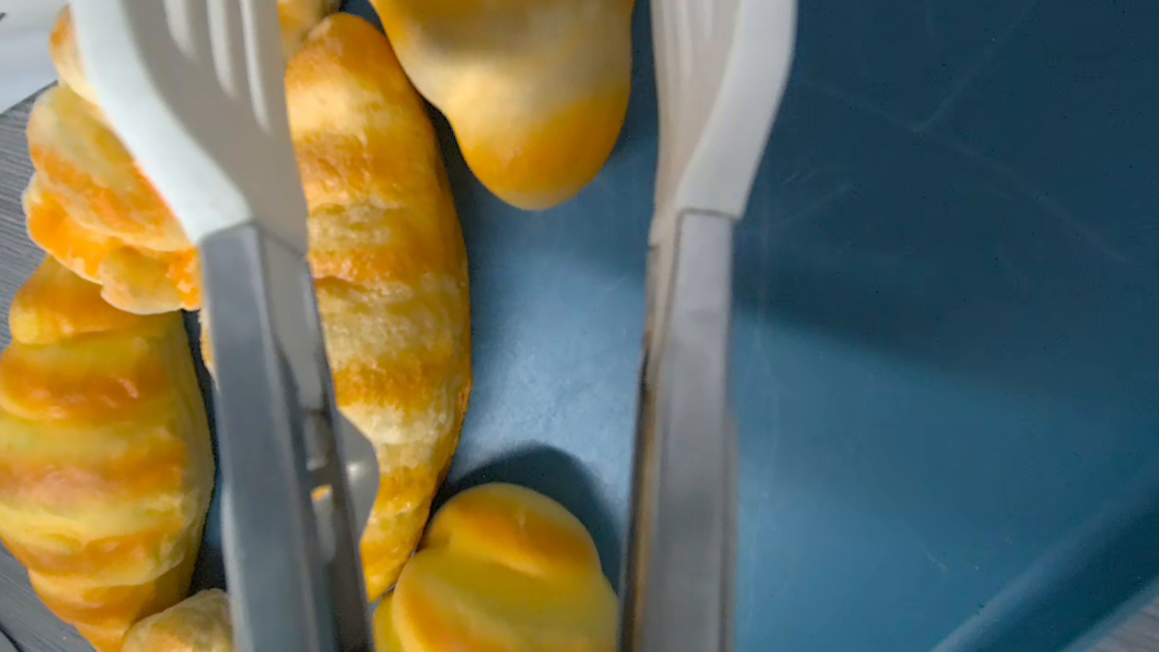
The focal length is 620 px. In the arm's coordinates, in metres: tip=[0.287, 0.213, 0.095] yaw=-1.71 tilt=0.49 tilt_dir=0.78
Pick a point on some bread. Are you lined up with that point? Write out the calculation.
Bread: at (82, 435)
Spot straight below the gripper: (603, 432)
Gap right in the picture ~ -0.140 m
Gap up in the picture ~ -0.008 m
Picture right, in the arm's axes = (cos(yaw), sin(yaw)) = (cos(-1.71), sin(-1.71)) = (-0.139, -0.990)
Picture up, in the arm's axes = (-sin(yaw), cos(yaw)) = (0.990, -0.139)
Move = gap right * picture right + gap up * picture up = -0.140 * (-0.139, -0.990) + (-0.008) * (0.990, -0.139) = (0.012, 0.140) m
Goal = tip + move = (0.287, 0.213) + (0.012, 0.140) = (0.299, 0.353) m
Distance to move = sqrt(0.012**2 + 0.140**2) = 0.141 m
Lined up (within 0.02 m)? 0.141 >= 0.02, so no
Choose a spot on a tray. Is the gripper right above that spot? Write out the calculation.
Tray: at (1085, 262)
Spot straight below the gripper: (603, 432)
Gap right in the picture ~ 0.093 m
Gap up in the picture ~ 0.048 m
Picture right, in the arm's axes = (cos(yaw), sin(yaw)) = (cos(-1.71), sin(-1.71)) = (-0.139, -0.990)
Picture up, in the arm's axes = (-sin(yaw), cos(yaw)) = (0.990, -0.139)
Move = gap right * picture right + gap up * picture up = 0.093 * (-0.139, -0.990) + 0.048 * (0.990, -0.139) = (0.035, -0.099) m
Goal = tip + move = (0.287, 0.213) + (0.035, -0.099) = (0.322, 0.114) m
Distance to move = sqrt(0.035**2 + (-0.099)**2) = 0.105 m
Lined up (within 0.02 m)? 0.105 >= 0.02, so no
